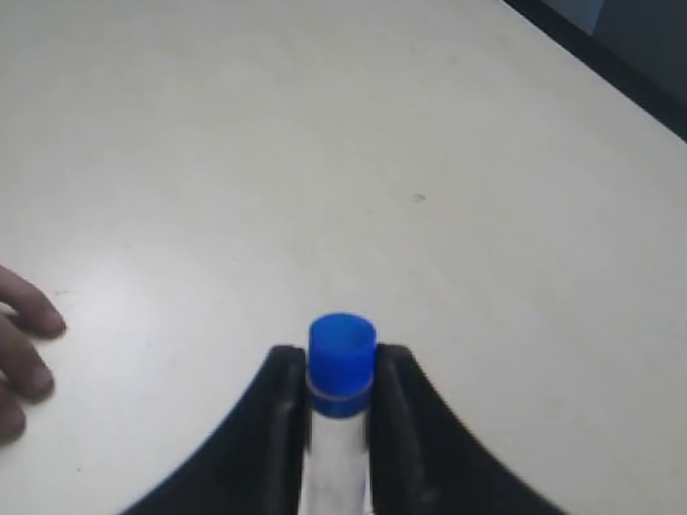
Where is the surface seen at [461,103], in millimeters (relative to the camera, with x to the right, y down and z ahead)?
(86, -112, 466)

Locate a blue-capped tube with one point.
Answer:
(344, 352)

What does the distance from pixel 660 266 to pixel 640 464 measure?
0.408 feet

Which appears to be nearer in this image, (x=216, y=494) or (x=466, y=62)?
(x=216, y=494)

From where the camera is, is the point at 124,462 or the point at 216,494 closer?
the point at 216,494

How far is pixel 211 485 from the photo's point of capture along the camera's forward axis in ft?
0.243

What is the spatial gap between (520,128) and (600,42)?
53.3cm

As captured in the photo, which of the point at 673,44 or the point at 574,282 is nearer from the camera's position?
the point at 574,282

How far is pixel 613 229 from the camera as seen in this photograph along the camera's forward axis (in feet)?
1.267

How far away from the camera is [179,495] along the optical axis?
0.235 feet

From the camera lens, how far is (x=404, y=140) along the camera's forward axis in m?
0.434

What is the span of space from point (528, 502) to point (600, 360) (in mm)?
276

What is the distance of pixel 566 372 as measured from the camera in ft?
1.051

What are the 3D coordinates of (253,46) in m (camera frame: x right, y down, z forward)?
(-0.071, -0.166, 0.503)

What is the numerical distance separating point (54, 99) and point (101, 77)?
0.039m

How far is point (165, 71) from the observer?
47.5 cm

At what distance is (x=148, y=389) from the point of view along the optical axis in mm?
304

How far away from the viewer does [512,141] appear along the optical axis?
0.438 metres
